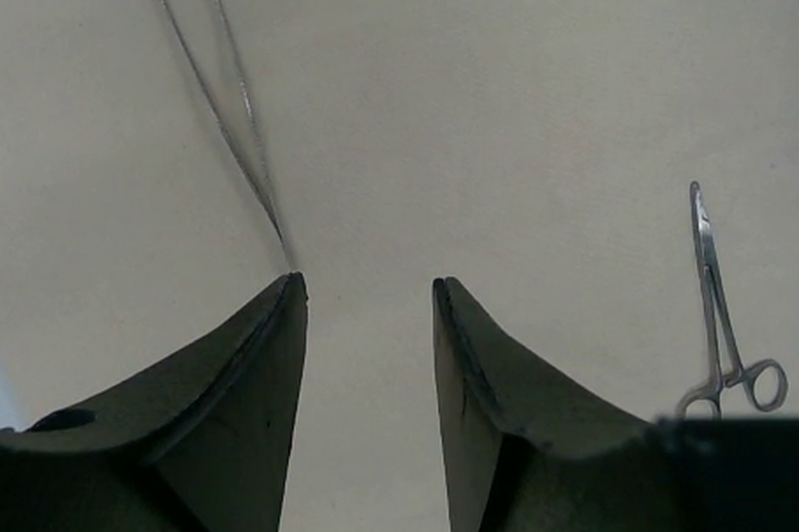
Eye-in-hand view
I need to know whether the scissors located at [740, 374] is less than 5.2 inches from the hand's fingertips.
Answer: No.
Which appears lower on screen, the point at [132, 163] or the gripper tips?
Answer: The gripper tips.
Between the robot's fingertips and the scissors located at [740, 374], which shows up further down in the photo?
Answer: The scissors located at [740, 374].
